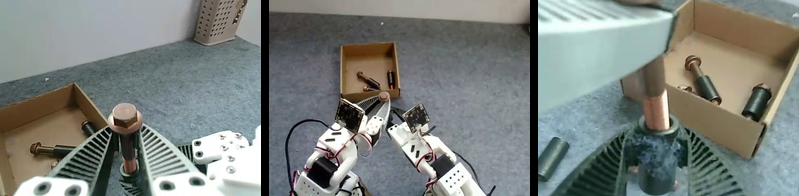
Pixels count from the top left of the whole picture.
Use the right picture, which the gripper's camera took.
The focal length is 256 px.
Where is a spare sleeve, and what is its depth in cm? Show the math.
Location: (549, 158)
Endpoints: (541, 153), (558, 165)
Size in pixels = sqrt((558 - 541)^2 + (165 - 153)^2) = 21 px
Actual size: about 1.9 cm
Distance = focal length * actual size / size in pixels = 256 * 1.9 / 21 = 23.2 cm
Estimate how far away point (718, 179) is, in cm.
8.8
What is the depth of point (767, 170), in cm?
22.6
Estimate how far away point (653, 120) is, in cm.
10.2
